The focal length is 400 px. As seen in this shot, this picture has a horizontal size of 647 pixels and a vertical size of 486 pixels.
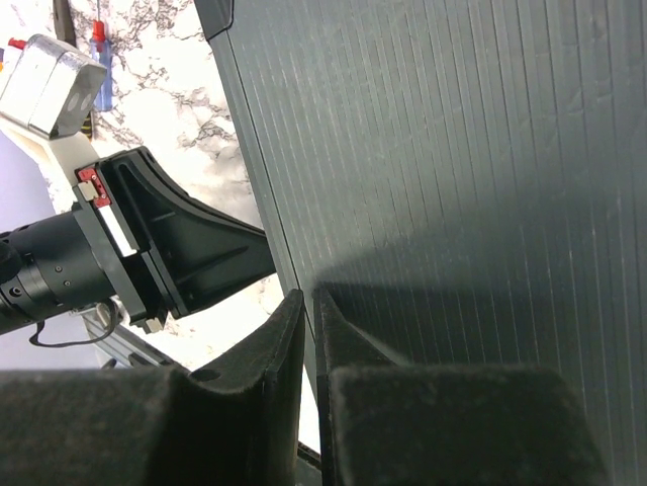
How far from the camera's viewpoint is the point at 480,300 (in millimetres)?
109

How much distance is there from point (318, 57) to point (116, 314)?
60.7 cm

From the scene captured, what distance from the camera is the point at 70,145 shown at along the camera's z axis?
0.206 m

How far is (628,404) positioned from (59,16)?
0.524 metres

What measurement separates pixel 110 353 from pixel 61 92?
0.666 metres

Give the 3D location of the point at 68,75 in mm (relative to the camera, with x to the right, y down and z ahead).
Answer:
(-120, -79, 182)

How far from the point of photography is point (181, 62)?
30.9 cm

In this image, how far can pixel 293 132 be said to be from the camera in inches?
5.03

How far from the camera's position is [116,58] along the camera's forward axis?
1.202 ft

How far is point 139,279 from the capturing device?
220 mm

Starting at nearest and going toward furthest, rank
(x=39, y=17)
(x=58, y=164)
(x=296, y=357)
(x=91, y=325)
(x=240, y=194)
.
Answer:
1. (x=296, y=357)
2. (x=58, y=164)
3. (x=240, y=194)
4. (x=39, y=17)
5. (x=91, y=325)

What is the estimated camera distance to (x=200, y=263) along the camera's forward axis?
0.241m

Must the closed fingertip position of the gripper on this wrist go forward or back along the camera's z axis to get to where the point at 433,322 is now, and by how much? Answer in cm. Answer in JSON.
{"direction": "back", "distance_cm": 2.8}

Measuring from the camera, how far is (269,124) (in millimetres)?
133

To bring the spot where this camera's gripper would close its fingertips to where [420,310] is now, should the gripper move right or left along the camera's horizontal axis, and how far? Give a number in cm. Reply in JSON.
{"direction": "right", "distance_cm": 3.5}

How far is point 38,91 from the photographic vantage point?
0.181 metres

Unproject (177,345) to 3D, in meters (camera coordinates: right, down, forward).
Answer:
(-0.198, 0.132, 0.524)

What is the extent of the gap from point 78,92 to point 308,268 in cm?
15.0

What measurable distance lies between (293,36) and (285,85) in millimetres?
14

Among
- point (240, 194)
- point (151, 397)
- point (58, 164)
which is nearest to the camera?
point (151, 397)

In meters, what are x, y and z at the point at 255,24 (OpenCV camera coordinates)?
(-0.022, -0.067, 0.119)

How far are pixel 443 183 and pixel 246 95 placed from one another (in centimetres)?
7.5

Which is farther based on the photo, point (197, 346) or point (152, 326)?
point (197, 346)

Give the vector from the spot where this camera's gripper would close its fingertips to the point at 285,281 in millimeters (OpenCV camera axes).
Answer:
(-11, -5, 11)

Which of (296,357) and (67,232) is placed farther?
(67,232)

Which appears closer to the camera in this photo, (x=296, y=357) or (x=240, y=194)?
(x=296, y=357)

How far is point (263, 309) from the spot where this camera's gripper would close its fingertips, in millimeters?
223
